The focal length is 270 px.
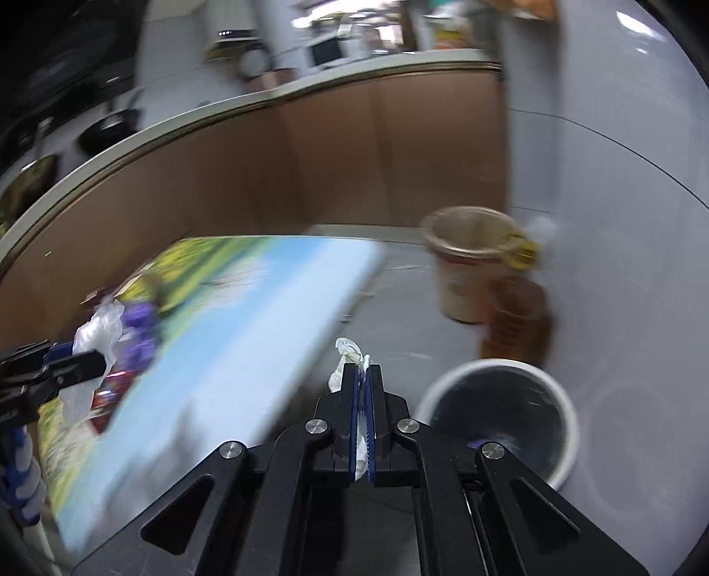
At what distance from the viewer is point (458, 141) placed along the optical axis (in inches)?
30.54

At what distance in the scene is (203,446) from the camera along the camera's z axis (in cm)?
17.7

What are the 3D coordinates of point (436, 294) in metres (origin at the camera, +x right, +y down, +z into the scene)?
(0.259, -0.024, 0.913)

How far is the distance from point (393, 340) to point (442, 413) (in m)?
0.418

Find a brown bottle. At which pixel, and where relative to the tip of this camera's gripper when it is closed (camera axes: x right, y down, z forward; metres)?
(519, 319), offset (0.337, 0.001, 0.384)

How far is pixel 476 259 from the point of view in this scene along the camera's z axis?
60.2cm

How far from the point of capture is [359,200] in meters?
1.123

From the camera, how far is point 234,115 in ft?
2.492

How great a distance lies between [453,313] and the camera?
0.789 m

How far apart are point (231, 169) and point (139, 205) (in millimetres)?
376

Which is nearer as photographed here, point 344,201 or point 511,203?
point 511,203

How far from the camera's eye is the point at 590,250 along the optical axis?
0.348 meters

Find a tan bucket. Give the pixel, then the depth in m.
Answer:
(470, 270), 0.634 m

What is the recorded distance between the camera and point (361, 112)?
835 mm

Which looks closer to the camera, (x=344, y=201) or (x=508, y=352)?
(x=508, y=352)

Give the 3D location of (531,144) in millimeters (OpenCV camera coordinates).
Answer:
(462, -426, 541)

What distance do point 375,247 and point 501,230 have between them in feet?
1.875

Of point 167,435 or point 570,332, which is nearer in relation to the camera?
point 167,435

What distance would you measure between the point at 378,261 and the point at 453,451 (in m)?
0.262
